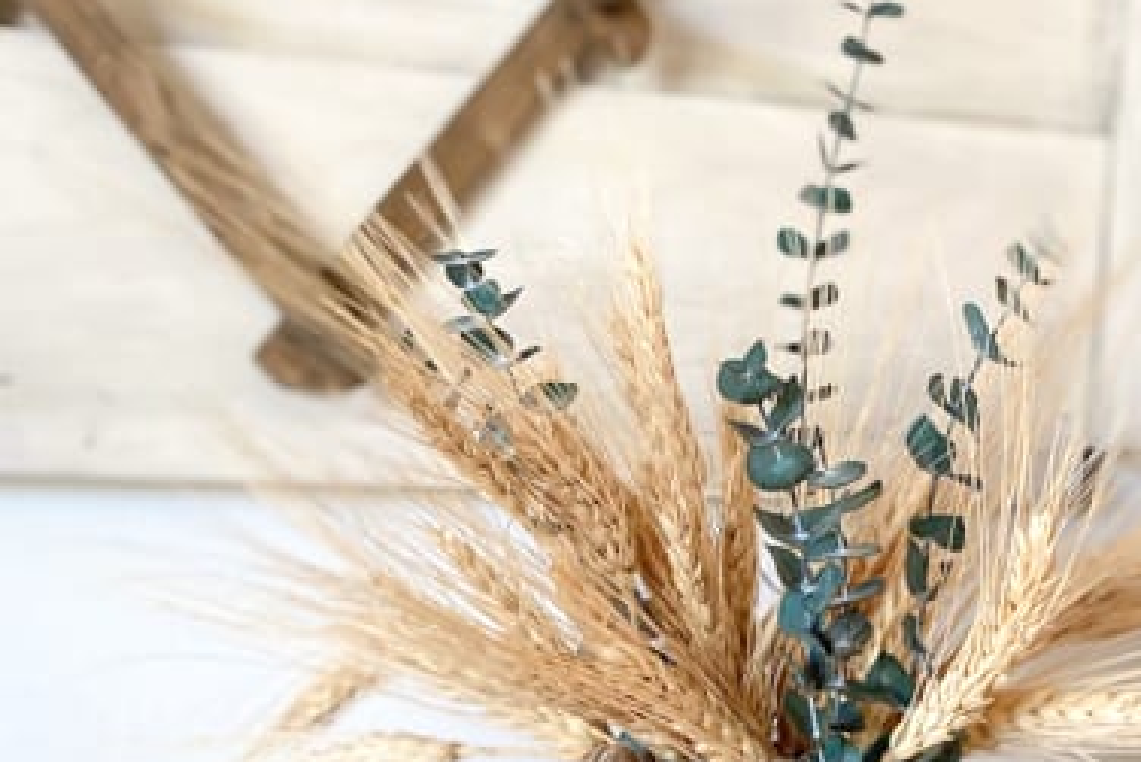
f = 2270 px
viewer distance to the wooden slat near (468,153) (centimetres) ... 86.0
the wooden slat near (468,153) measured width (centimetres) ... 2.5
